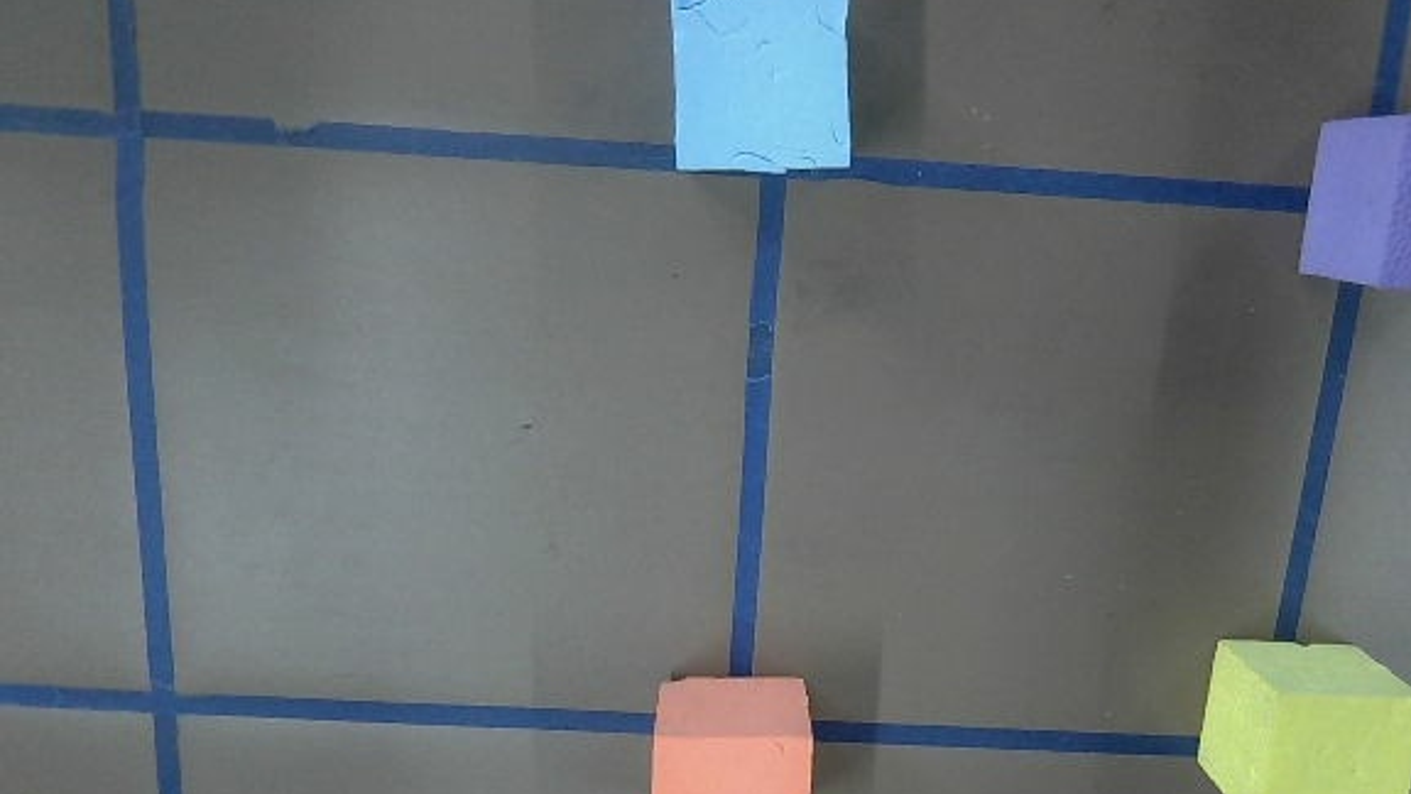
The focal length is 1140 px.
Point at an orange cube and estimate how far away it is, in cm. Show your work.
Location: (731, 738)
Endpoints: (652, 775), (809, 775)
Size in the image = 809 - 652 = 157 px
Real size: about 6.0 cm
Depth = focal length * real size / size in the image = 1140 * 6.0 / 157 = 43.6 cm
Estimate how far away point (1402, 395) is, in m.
0.472
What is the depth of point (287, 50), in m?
0.425
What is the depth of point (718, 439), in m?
0.466
